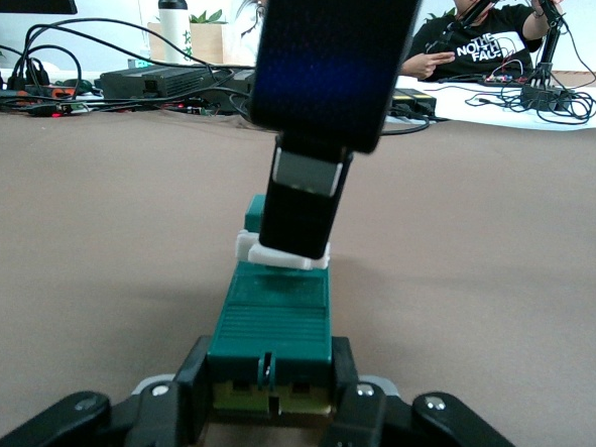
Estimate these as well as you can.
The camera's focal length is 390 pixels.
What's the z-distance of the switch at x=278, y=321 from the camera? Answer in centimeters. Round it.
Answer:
15
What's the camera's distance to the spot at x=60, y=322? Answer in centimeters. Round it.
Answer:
19
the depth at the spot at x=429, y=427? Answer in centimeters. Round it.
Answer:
10
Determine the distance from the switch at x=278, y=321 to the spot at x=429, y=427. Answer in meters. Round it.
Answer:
0.06
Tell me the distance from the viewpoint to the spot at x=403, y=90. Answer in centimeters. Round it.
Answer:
78
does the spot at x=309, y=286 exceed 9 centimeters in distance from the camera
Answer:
yes
